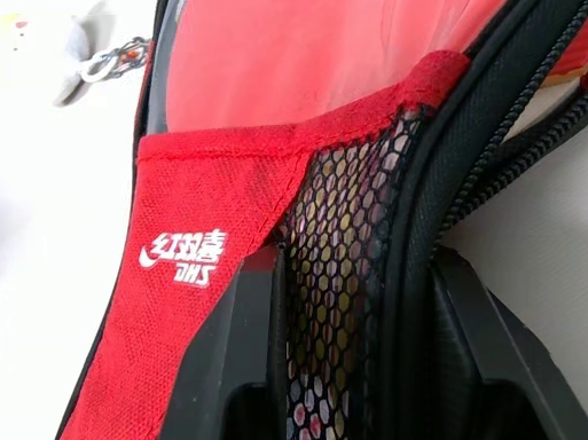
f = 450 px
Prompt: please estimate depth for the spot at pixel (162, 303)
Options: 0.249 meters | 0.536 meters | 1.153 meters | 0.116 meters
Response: 0.116 meters

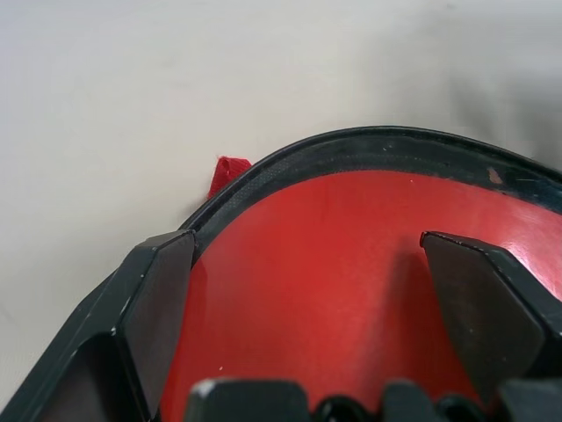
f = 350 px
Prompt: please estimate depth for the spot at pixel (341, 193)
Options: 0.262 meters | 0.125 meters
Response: 0.125 meters

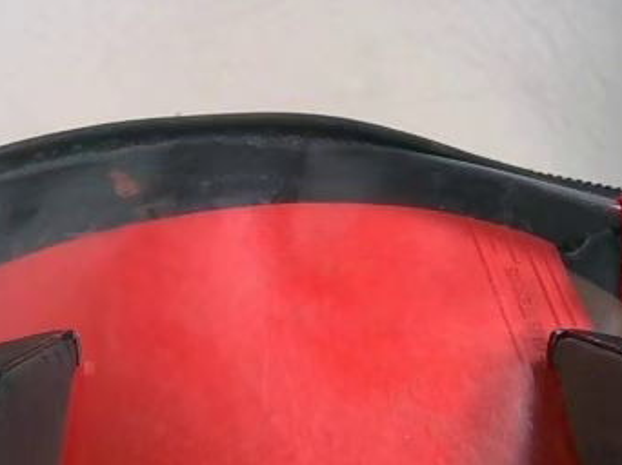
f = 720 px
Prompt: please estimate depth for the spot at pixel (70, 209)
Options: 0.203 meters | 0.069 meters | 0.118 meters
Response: 0.118 meters

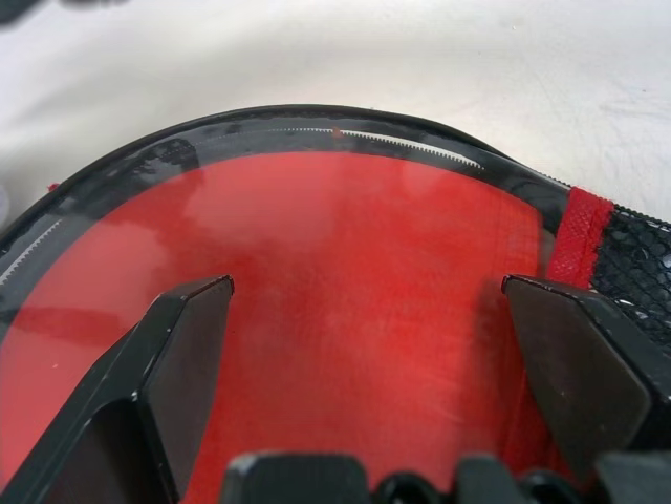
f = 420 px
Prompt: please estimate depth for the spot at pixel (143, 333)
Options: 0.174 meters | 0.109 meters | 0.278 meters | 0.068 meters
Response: 0.068 meters

